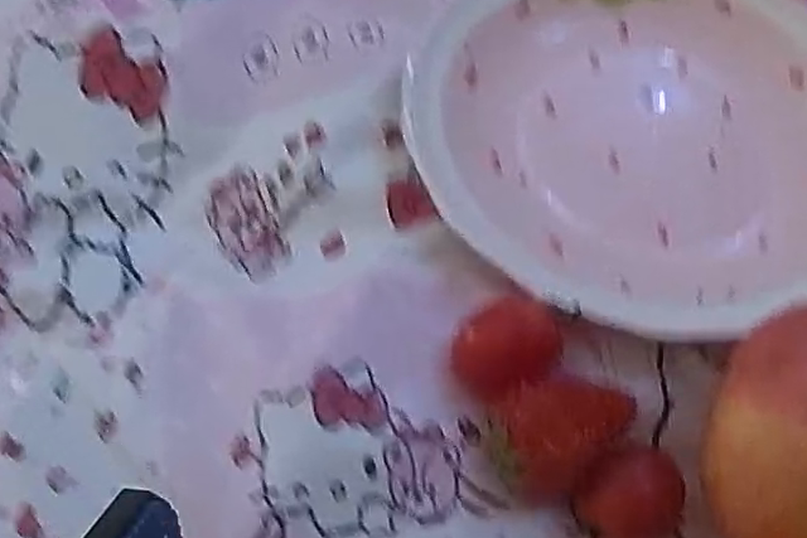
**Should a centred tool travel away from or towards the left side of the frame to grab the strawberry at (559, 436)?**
away from

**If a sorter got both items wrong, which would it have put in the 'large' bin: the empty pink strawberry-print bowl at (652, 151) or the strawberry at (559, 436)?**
the strawberry

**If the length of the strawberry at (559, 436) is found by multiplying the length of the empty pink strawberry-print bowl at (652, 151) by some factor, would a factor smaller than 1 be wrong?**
no

